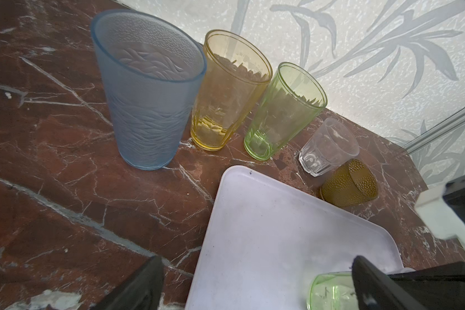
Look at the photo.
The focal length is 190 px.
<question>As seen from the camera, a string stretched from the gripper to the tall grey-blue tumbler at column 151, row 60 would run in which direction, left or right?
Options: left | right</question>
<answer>left</answer>
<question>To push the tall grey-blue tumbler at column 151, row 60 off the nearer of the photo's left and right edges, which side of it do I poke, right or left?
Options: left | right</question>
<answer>right</answer>
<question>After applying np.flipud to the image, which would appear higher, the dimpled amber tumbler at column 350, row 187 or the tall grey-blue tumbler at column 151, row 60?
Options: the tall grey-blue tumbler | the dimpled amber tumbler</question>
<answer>the dimpled amber tumbler</answer>
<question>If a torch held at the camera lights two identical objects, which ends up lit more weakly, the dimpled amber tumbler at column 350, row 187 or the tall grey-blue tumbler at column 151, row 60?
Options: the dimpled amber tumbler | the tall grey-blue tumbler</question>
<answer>the dimpled amber tumbler</answer>
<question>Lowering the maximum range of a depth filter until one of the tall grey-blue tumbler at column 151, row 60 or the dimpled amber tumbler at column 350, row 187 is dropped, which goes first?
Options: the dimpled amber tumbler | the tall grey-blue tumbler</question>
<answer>the dimpled amber tumbler</answer>
